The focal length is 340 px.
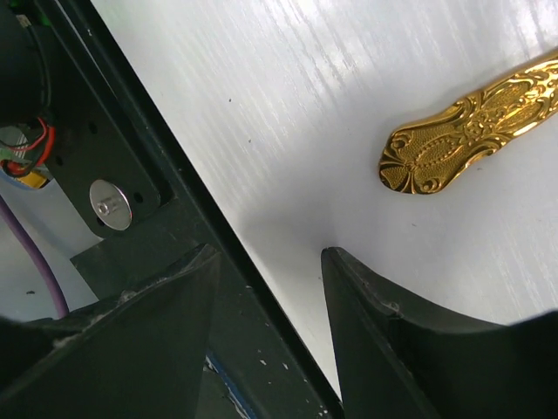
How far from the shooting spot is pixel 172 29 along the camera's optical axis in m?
0.138

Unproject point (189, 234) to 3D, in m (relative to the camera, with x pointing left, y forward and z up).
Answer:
(0.046, 0.181, -0.014)

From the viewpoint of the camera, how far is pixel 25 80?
0.148m

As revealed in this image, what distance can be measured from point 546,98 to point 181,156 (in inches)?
5.62

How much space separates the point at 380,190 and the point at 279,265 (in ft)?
0.207

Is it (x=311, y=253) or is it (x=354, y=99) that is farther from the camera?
(x=311, y=253)

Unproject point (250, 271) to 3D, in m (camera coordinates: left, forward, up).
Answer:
(0.014, 0.180, -0.034)

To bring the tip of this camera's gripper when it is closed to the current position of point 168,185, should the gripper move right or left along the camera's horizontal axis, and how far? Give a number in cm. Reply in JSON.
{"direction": "left", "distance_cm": 5.2}

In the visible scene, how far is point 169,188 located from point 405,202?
112mm

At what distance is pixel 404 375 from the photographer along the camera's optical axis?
0.059 m

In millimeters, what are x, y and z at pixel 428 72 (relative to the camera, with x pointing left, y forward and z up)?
(-48, 107, 42)

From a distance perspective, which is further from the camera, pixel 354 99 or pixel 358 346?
pixel 354 99

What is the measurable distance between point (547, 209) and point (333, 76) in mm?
82

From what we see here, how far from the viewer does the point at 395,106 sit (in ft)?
0.377

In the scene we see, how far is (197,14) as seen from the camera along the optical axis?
0.428ft

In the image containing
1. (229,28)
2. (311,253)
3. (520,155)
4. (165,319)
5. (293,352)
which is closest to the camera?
(165,319)

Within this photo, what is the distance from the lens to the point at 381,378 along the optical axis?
7.0 cm

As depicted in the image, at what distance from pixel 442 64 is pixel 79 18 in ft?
0.508

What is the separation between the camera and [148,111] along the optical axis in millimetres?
164

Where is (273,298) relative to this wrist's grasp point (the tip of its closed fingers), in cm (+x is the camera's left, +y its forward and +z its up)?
(-0.1, 3.4, -3.1)

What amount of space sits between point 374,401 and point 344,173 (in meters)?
0.080

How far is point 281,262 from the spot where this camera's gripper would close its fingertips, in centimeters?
1.8

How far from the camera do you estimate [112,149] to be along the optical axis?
16.8 centimetres

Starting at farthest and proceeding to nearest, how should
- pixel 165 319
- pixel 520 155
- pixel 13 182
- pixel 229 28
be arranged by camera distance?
pixel 13 182 → pixel 229 28 → pixel 520 155 → pixel 165 319

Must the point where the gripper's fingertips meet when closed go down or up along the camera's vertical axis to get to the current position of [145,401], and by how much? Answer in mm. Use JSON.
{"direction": "down", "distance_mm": 23}

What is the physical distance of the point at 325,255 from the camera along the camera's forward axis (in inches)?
5.65
